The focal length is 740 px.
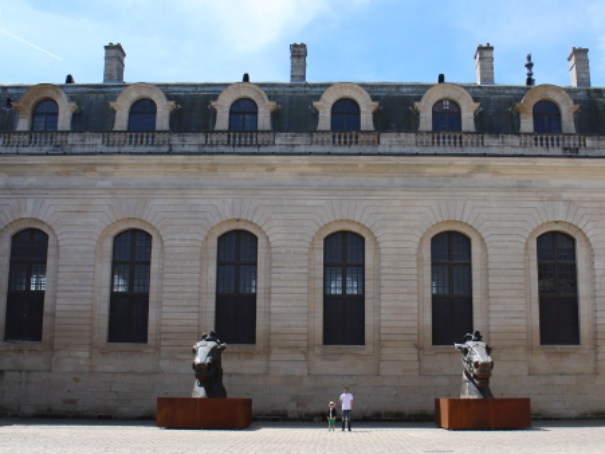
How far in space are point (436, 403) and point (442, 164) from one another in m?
9.59

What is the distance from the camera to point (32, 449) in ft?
50.8

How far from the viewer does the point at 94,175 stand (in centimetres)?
3000

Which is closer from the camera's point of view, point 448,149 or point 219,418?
point 219,418

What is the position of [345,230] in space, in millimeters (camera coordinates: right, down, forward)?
(1711, 137, 29213)

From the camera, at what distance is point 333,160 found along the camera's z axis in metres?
29.2

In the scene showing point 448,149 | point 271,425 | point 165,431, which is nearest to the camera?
point 165,431

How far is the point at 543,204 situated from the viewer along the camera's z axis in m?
28.8

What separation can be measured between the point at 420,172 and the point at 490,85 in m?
6.55

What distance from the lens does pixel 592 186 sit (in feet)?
94.8

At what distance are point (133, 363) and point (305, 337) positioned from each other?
658 centimetres

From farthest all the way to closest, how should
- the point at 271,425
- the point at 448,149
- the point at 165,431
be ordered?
the point at 448,149 > the point at 271,425 > the point at 165,431

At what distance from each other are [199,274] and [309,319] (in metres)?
4.60

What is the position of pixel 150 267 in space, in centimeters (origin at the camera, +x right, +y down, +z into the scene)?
(-591, 161, 2928)

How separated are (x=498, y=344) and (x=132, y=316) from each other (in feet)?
46.5

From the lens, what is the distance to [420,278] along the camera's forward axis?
28469mm

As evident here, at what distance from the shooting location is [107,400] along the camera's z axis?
27866mm

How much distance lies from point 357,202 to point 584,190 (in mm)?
9025

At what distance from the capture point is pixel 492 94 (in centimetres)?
3215

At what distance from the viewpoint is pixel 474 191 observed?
28995 mm

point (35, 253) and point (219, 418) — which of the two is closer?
point (219, 418)

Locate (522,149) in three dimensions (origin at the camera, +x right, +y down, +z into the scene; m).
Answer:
(8.89, -3.12, 29.59)

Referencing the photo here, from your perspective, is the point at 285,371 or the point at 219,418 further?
the point at 285,371
